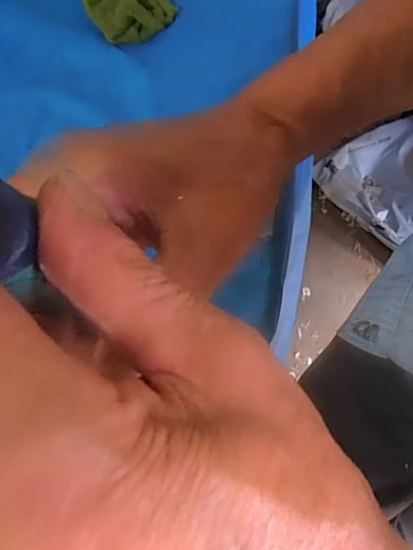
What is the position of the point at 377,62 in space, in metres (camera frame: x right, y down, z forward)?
(0.086, -0.104, 0.218)

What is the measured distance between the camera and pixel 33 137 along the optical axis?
1.384ft

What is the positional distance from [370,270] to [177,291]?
910 mm

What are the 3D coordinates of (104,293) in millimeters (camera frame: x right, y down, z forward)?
(-22, 5, 116)

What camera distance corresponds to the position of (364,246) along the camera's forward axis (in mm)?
970

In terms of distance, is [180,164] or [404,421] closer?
[180,164]

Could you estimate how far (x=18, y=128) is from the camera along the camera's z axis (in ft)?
1.404

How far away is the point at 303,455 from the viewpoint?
98mm

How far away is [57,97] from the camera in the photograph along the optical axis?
428 millimetres

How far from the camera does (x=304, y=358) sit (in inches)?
37.27

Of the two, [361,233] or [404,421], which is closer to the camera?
[404,421]

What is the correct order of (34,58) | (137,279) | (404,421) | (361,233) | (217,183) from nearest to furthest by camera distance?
(137,279)
(217,183)
(404,421)
(34,58)
(361,233)

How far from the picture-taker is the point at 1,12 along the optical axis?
0.457 metres

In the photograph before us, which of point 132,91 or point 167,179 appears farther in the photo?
point 132,91

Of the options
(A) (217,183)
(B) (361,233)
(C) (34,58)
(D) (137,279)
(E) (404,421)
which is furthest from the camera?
(B) (361,233)

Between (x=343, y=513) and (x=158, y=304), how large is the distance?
6.3 cm

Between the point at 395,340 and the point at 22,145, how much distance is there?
13.80 inches

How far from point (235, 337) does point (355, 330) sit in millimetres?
319

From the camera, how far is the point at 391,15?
220 mm

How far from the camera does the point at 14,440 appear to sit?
71mm

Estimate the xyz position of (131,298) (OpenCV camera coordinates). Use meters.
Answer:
(-0.016, 0.006, 0.116)

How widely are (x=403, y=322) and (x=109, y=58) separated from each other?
13.37 inches
